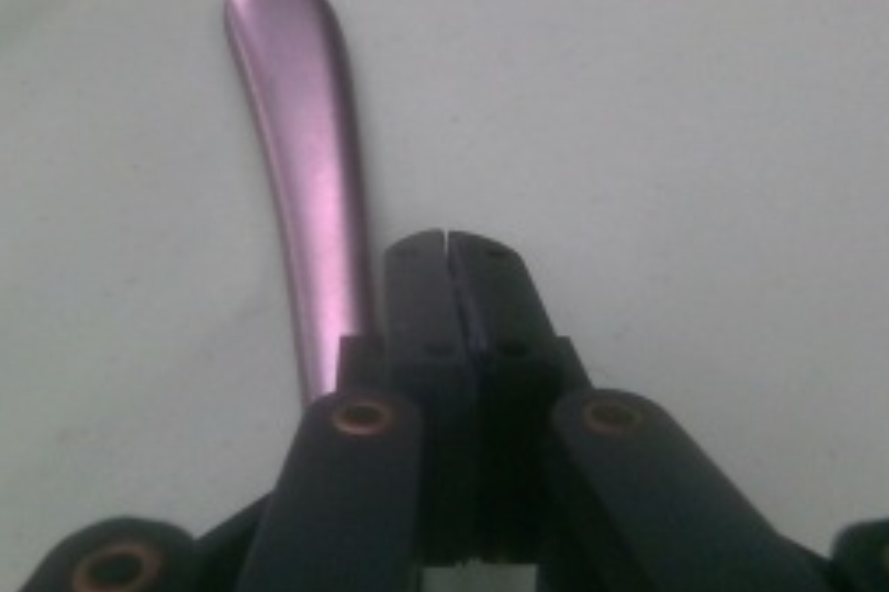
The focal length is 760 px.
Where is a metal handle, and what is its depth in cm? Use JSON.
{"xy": [306, 159], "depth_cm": 11.9}
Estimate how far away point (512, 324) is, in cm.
8.1
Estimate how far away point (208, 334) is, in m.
0.112
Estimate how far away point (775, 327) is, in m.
0.117
